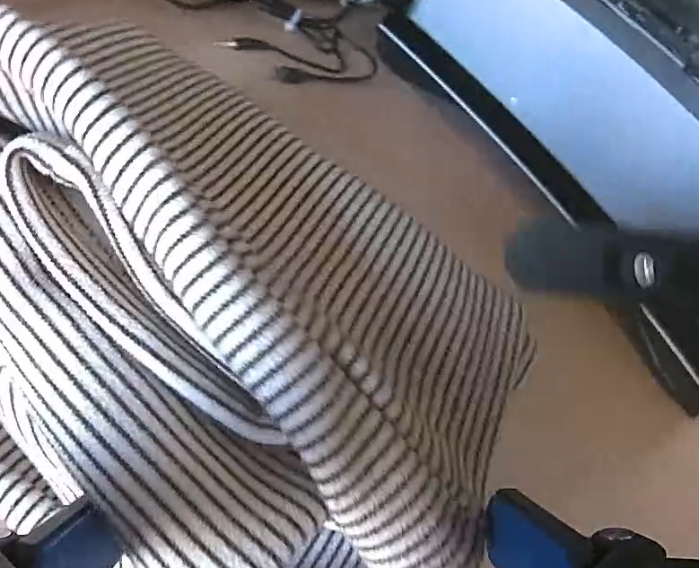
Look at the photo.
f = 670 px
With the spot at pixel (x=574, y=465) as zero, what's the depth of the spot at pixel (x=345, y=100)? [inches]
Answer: 5.5in
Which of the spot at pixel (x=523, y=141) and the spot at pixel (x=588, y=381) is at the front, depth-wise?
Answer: the spot at pixel (x=588, y=381)
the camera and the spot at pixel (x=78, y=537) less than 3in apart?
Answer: no
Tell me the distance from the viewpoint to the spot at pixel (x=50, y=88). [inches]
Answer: 4.9in
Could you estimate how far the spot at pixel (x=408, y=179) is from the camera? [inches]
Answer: 15.2in
